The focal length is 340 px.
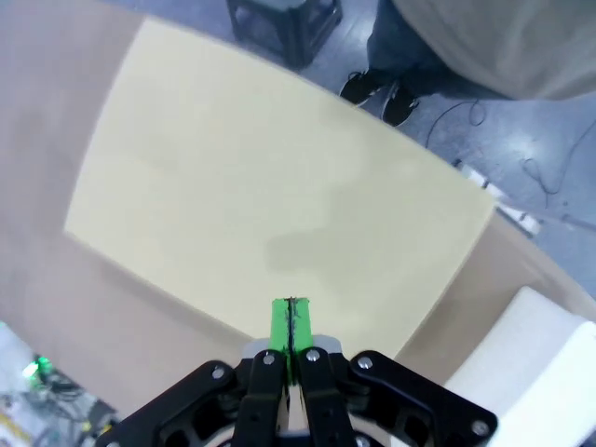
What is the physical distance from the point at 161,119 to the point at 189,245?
0.10 metres

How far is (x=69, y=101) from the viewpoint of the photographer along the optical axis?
35.2 cm

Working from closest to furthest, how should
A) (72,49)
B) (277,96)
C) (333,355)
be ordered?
(333,355) < (277,96) < (72,49)

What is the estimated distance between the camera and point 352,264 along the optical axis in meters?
0.26

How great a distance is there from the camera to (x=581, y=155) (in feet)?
3.67

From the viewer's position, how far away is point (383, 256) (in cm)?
25.8

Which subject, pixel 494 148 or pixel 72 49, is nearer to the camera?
pixel 72 49

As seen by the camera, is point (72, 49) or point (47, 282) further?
point (47, 282)

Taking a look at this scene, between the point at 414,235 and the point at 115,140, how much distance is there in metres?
0.25

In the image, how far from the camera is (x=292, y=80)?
0.23 meters

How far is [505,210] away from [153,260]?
4.360 ft

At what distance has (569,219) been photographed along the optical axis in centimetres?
118.4

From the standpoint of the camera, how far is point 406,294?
0.871 feet

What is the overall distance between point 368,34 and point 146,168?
3.886ft

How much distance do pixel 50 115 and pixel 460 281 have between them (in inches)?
23.27

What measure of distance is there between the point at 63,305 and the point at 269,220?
403mm

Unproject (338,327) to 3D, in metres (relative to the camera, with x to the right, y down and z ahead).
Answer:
(0.034, 0.082, 0.277)

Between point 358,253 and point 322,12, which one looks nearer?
point 358,253

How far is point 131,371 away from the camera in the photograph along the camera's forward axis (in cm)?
44.7

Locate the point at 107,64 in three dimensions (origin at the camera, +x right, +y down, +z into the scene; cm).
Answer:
(-24.0, -20.8, 34.0)

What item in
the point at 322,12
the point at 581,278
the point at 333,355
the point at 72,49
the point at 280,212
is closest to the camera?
the point at 333,355

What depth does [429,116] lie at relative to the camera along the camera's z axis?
1131 mm

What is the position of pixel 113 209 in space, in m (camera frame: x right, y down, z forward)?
(-0.159, -0.018, 0.260)
